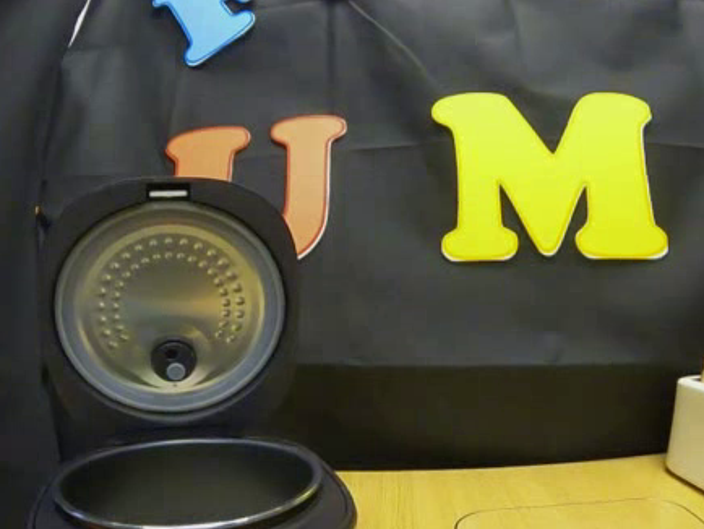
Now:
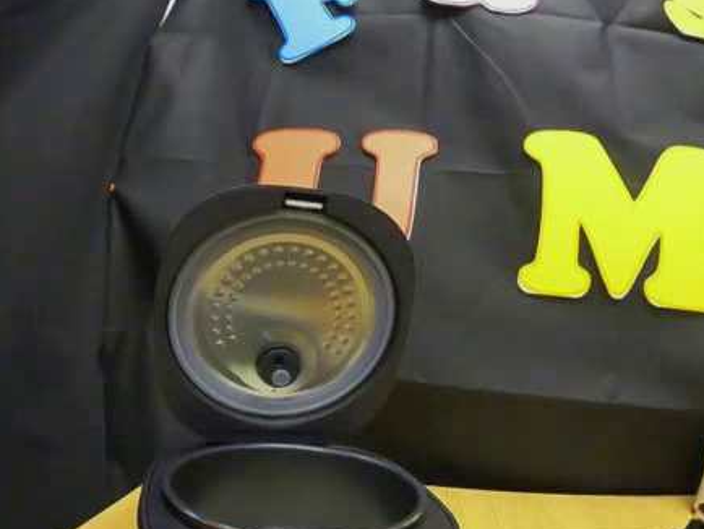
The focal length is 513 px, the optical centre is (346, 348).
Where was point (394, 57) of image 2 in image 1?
[297, 45]
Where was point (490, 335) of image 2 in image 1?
[421, 308]
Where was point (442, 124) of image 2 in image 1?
[349, 103]
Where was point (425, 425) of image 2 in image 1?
[366, 409]
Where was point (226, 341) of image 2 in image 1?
[118, 341]
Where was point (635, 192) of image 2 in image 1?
[553, 145]
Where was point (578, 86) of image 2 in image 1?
[483, 49]
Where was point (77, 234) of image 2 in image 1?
[7, 258]
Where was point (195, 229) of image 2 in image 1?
[68, 232]
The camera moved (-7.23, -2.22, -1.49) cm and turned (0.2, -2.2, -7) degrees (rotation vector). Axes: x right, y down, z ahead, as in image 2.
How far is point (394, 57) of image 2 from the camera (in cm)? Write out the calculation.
In image 1: (297, 45)
Lens distortion: too large to triangulate
Depth: about 76.6 cm
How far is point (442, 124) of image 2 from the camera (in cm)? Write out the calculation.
In image 1: (349, 103)
Lens distortion: too large to triangulate
Depth: about 75.1 cm
